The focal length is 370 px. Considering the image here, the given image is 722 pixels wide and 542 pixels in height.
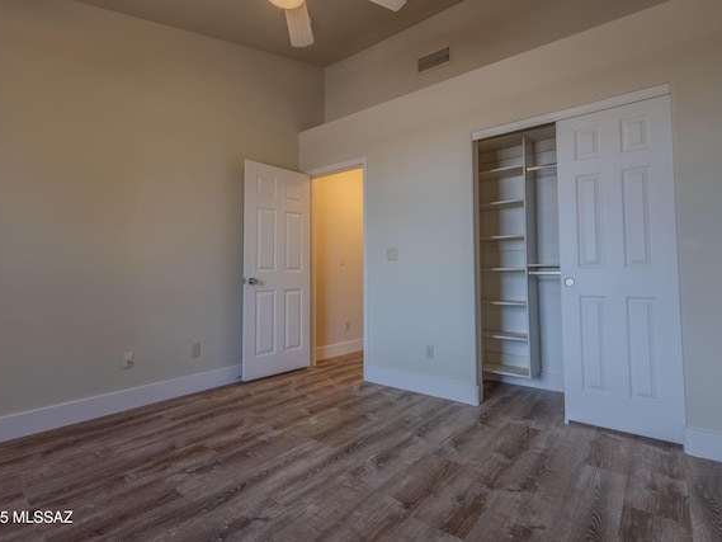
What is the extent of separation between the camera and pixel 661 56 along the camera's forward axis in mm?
2132

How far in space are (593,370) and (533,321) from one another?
0.80m

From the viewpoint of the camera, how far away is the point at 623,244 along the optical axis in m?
2.28

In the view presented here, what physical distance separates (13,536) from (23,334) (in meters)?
1.47

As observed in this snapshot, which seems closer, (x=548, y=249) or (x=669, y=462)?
(x=669, y=462)

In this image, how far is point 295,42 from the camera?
8.96ft

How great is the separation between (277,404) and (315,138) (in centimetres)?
274

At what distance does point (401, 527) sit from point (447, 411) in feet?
4.36

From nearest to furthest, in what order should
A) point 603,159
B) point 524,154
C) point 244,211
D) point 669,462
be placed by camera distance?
point 669,462 < point 603,159 < point 524,154 < point 244,211

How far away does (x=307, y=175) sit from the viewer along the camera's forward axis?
410 centimetres

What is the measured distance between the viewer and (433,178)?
10.2 feet

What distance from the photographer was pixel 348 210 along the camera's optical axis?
484 centimetres

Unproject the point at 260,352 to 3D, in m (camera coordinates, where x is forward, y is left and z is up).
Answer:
(3.65, 0.98, -0.80)

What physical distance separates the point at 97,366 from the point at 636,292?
377cm

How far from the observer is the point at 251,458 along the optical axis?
83.3 inches

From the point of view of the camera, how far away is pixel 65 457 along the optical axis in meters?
2.20

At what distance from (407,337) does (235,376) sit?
1719 millimetres

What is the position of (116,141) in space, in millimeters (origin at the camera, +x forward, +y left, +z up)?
(2943, 1919, 1015)

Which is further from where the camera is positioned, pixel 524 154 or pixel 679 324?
pixel 524 154

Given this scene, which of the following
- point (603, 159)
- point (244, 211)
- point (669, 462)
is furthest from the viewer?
point (244, 211)

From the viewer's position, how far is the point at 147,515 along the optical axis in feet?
5.38

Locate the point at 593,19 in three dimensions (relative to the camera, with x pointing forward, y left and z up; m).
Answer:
(2.79, -1.78, 1.92)

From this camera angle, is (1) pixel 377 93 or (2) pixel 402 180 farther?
(1) pixel 377 93
